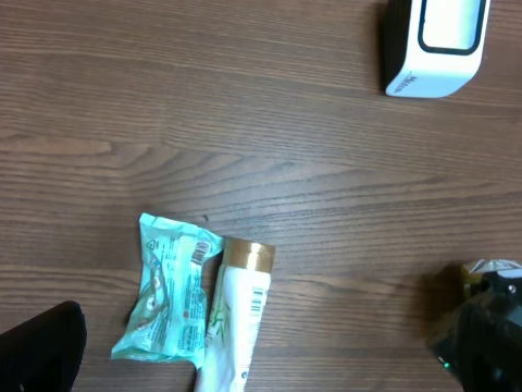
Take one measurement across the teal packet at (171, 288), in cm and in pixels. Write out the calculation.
Actual size ~ 12.4 cm
Edges: (156, 362), (185, 224)
Apparent size = sqrt((185 - 156)**2 + (362 - 224)**2) = 141 px
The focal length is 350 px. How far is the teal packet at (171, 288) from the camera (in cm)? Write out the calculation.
Depth = focal length * actual size / apparent size = 350 * 12.4 / 141 = 30.8 cm
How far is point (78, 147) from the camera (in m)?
0.34
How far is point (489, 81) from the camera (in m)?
0.44
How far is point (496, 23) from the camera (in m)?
0.45
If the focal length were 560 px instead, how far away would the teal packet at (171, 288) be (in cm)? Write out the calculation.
Depth = focal length * actual size / apparent size = 560 * 12.4 / 141 = 49.2 cm
